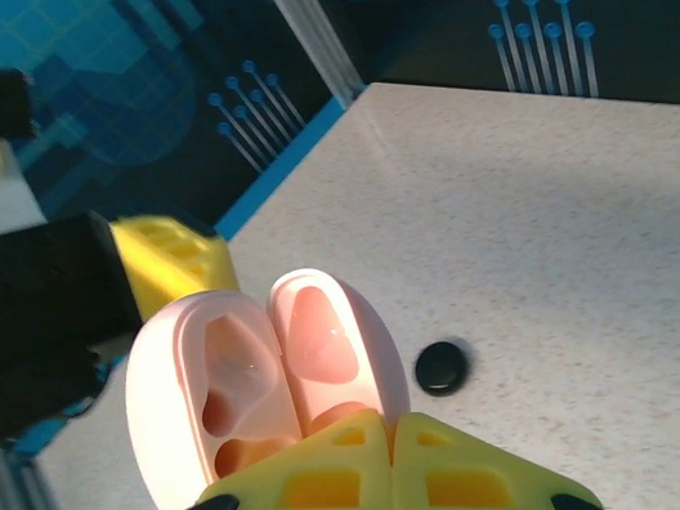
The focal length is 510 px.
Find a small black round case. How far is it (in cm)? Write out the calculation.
Location: (442, 367)
Edges: (442, 341), (442, 396)
Apparent size = 396 - 341 = 55 px
Actual size ~ 4.7 cm
Distance from the camera = focal length * actual size / apparent size = 510 * 4.7 / 55 = 43.6 cm
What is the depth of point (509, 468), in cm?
6.9
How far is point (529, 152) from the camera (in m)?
0.568
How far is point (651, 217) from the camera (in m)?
0.452
